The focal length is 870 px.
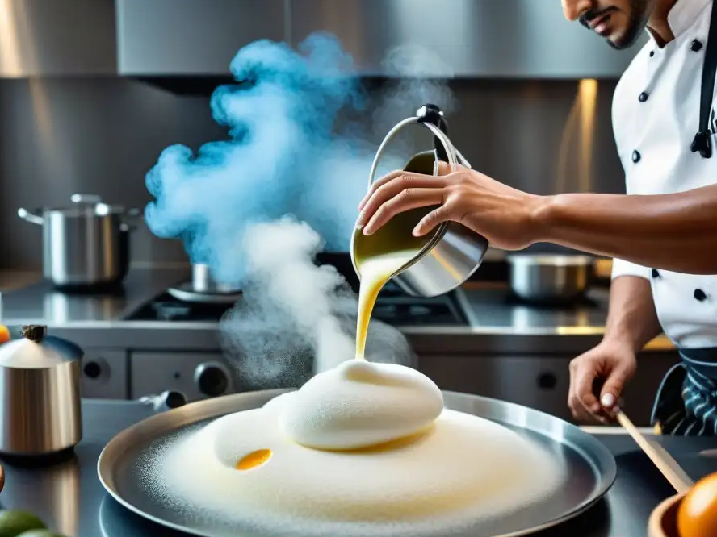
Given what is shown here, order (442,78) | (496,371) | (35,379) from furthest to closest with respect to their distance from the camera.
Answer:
(442,78) → (496,371) → (35,379)

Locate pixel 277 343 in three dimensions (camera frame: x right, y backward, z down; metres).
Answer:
(-0.24, -2.61, 0.22)

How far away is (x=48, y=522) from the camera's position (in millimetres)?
1077

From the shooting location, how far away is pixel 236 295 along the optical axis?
115 inches

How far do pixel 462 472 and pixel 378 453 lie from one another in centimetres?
13

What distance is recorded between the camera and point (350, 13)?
292cm

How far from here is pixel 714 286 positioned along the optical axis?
1605mm

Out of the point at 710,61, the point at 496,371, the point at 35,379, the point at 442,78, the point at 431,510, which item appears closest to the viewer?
the point at 431,510

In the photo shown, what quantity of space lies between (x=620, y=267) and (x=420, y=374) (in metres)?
0.79

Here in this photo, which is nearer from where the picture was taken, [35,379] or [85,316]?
[35,379]

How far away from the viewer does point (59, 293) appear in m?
3.17

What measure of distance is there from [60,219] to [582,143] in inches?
78.2

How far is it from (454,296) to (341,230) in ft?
1.63

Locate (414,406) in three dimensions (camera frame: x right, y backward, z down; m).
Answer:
(0.08, -1.25, 0.20)

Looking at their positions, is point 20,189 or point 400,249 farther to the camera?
point 20,189

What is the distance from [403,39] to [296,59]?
0.37 meters

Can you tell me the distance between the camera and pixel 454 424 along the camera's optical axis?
133 cm

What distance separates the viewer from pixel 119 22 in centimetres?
299

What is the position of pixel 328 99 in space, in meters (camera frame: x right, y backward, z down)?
(-0.11, -3.26, -0.63)

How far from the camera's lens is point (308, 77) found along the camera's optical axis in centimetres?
306

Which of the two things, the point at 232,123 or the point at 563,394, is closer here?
the point at 563,394

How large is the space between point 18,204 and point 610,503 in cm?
305

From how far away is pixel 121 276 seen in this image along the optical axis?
10.5 ft
